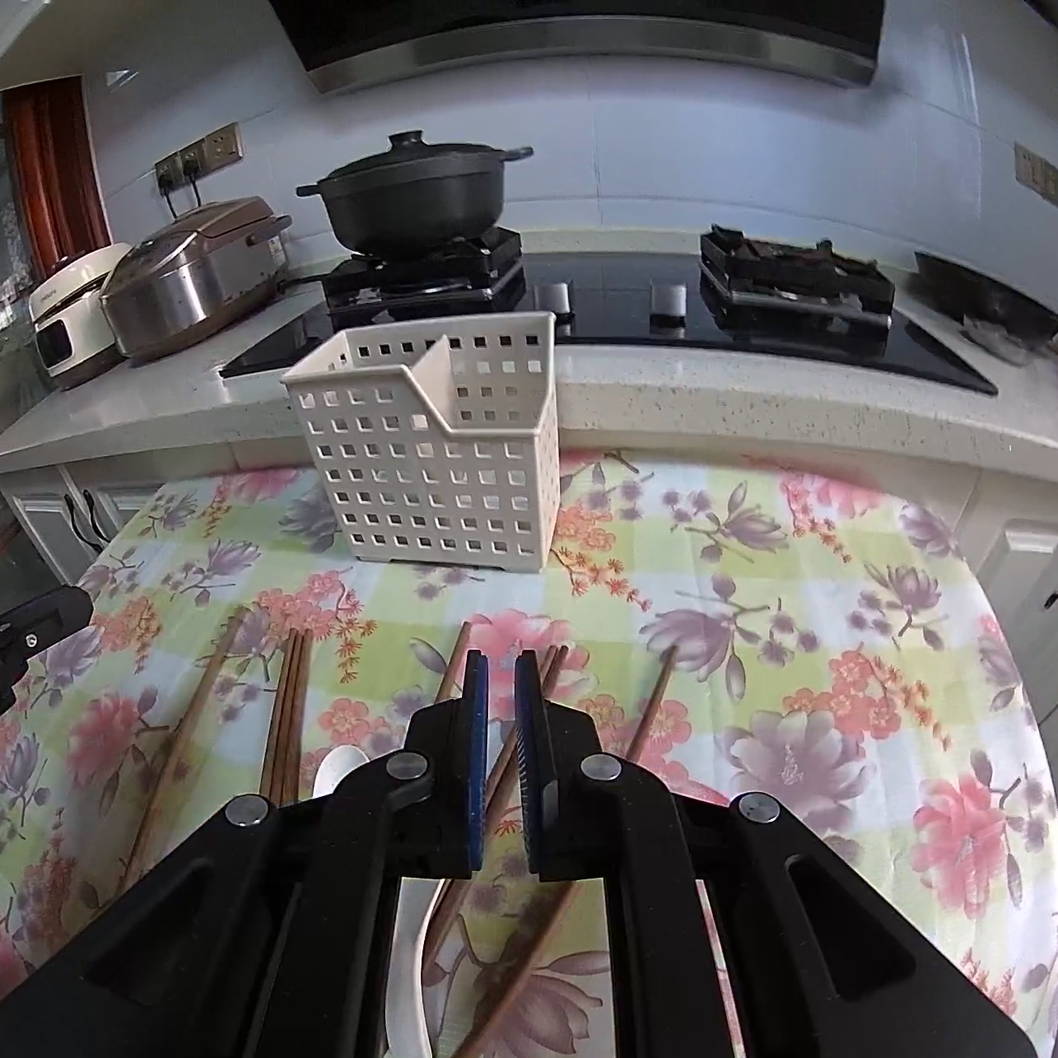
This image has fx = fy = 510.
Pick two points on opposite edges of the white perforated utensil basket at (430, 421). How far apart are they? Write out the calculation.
Physical span ≈ 16.2 cm
Edge pixels: (417, 320), (426, 561)
Apparent span = √((426 − 417)² + (561 − 320)²) = 241 px
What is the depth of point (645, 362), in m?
0.34
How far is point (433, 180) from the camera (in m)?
0.44
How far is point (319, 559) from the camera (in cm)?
37.0
